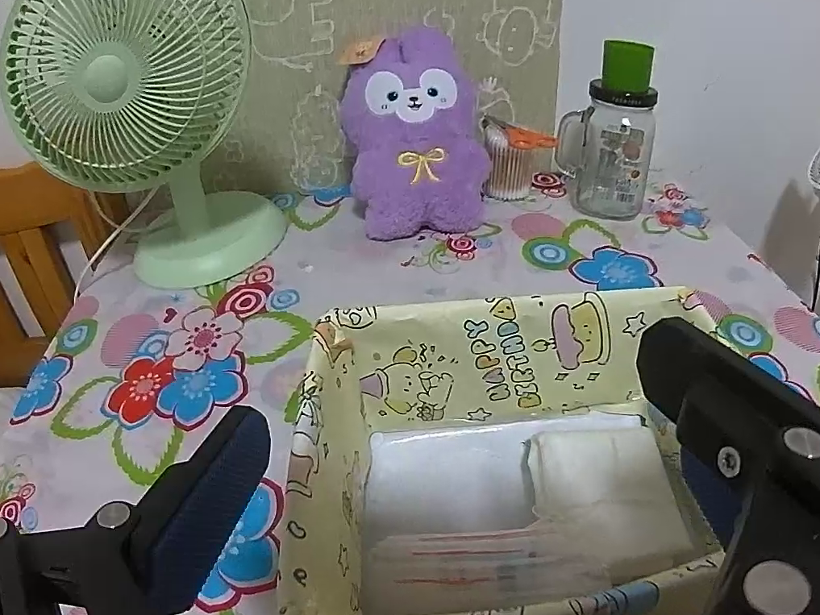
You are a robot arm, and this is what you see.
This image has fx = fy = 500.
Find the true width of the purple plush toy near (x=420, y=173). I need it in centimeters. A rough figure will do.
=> about 12 cm
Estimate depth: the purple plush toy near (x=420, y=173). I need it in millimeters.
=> about 454 mm
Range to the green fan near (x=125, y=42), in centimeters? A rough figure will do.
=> about 25 cm
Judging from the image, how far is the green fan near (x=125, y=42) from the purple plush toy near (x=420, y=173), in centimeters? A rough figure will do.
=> about 28 cm
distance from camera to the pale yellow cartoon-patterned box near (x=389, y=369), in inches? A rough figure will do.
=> about 10 in
